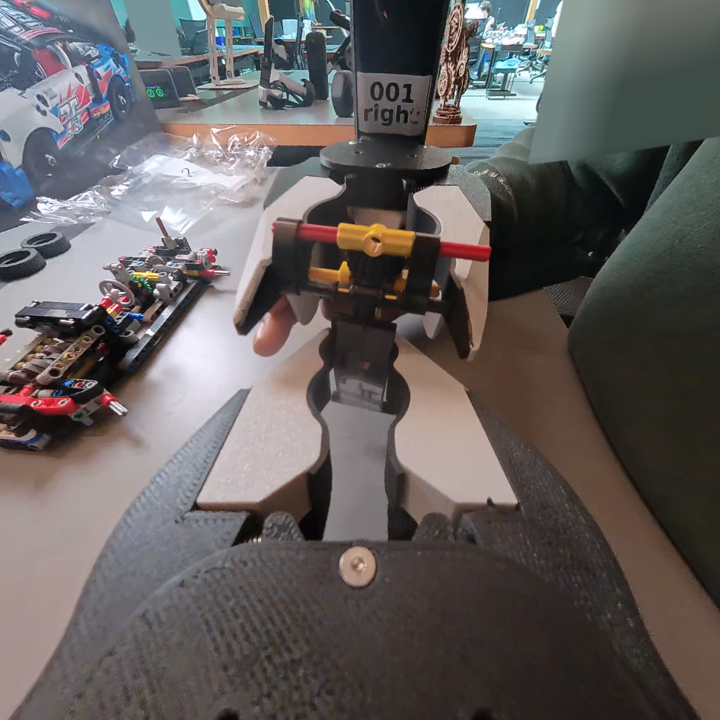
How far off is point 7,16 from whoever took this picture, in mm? 354
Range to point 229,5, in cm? 86.0
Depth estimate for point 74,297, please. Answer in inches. 12.0
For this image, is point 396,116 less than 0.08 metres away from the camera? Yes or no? no
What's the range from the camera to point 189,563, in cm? 5.4
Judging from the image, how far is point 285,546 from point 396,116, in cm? 21.5
